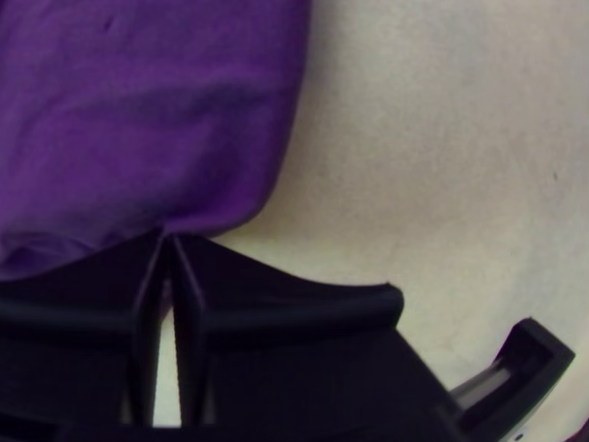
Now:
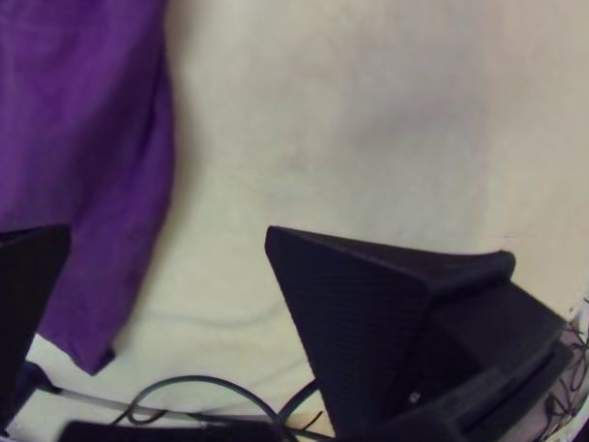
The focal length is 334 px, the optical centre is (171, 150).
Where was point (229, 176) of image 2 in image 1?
hidden
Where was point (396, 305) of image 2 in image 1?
on the gripper
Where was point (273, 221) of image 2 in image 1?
hidden
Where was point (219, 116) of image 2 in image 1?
hidden
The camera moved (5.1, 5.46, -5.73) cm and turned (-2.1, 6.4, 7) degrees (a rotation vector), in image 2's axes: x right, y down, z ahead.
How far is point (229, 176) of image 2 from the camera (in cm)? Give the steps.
Match in image 1: hidden, so can't triangulate
Depth by eye ≈ 16.4 cm
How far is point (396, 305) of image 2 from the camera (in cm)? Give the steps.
Match in image 1: it moves with the camera, so can't triangulate
Depth by eye ≈ 4.7 cm
